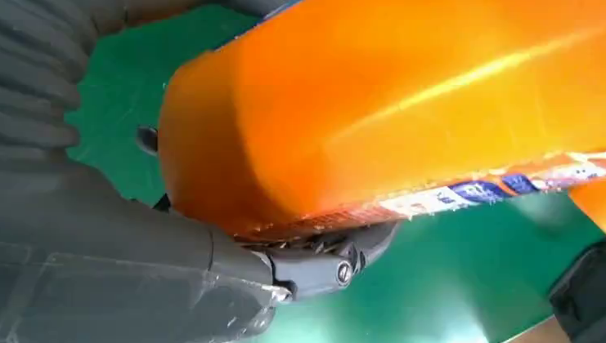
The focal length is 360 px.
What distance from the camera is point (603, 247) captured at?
388 millimetres

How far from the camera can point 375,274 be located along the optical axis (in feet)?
1.029

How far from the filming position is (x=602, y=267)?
39.4 cm

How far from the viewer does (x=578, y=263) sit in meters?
0.414

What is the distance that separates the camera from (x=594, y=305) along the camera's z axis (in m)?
0.411

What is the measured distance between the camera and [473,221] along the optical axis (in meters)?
0.295

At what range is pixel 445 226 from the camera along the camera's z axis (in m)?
0.289

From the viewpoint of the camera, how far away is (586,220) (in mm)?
352
